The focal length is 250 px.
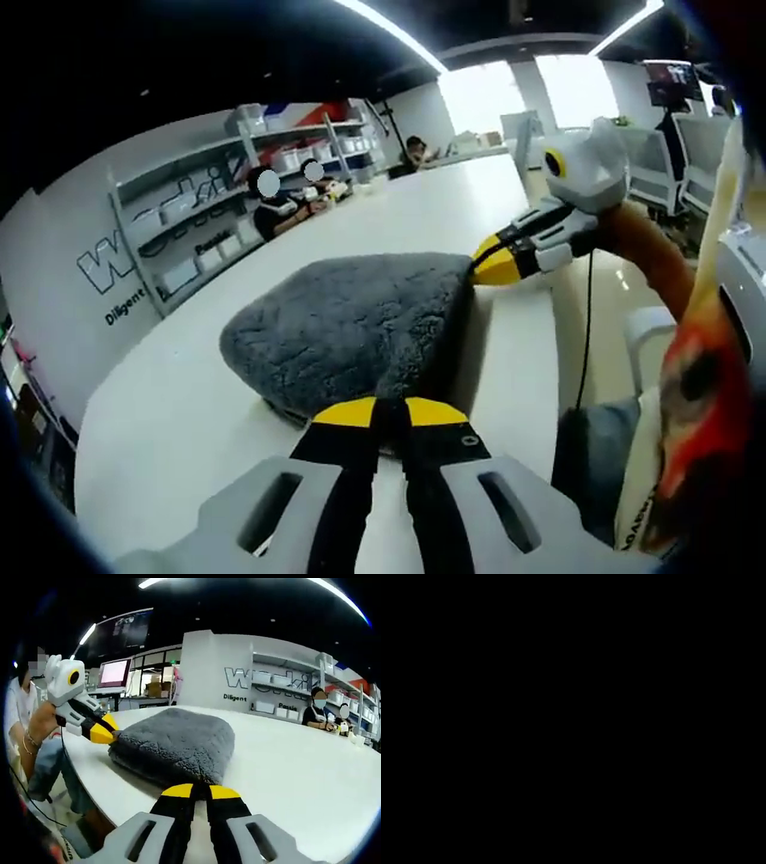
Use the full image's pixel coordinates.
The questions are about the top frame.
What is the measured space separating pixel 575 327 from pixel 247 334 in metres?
1.43

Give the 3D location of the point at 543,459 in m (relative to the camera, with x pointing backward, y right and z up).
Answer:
(-0.093, 0.085, -0.093)

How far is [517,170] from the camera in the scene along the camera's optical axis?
2.689 feet

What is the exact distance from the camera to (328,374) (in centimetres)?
14.2

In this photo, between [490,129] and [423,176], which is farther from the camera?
[490,129]

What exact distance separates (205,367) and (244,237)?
2.47m

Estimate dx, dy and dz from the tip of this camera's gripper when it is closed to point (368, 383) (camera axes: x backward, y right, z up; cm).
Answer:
(-1.3, -0.8, -0.4)

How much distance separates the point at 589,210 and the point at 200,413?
0.45m

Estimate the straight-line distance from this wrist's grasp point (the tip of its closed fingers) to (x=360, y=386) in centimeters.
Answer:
1.9

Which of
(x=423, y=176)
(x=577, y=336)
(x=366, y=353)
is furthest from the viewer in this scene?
(x=423, y=176)

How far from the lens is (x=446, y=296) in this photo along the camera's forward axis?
182mm

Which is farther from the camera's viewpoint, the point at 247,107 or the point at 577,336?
the point at 247,107

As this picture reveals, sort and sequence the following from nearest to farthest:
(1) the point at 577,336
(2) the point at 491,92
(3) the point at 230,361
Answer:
(3) the point at 230,361 → (1) the point at 577,336 → (2) the point at 491,92

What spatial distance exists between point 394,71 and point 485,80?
202.7 cm

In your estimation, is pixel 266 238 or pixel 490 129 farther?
pixel 490 129

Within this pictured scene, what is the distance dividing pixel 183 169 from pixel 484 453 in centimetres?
304.1

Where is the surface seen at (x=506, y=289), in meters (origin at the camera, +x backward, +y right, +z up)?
(-0.238, 0.122, -0.002)

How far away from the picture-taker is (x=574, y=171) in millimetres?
156

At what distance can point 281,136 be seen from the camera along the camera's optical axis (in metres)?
2.61

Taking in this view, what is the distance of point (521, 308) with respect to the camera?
207 mm

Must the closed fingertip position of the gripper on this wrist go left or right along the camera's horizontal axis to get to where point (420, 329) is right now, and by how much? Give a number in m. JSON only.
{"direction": "right", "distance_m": 0.023}

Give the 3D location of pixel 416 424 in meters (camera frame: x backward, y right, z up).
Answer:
(-0.084, 0.011, -0.051)

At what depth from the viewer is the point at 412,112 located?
5044 millimetres

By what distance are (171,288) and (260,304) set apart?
7.805ft

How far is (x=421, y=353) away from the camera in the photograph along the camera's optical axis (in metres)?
0.14

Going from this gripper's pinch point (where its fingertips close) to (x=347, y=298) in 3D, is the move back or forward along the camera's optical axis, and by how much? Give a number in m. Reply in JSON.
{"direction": "forward", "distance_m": 0.076}

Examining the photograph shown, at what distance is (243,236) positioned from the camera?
7.642 feet
